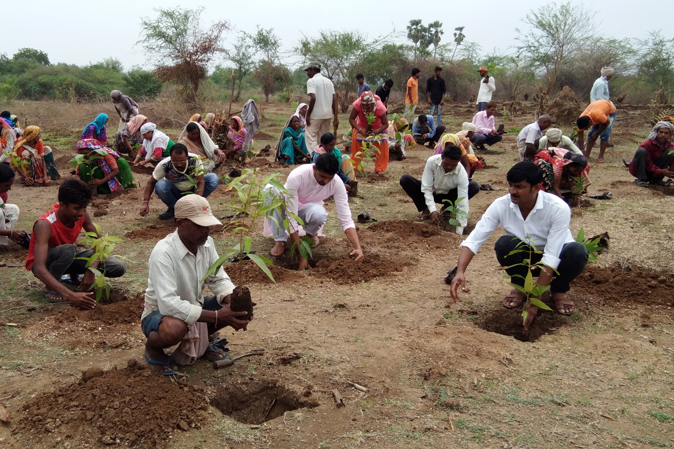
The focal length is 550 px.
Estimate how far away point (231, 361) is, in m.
3.289
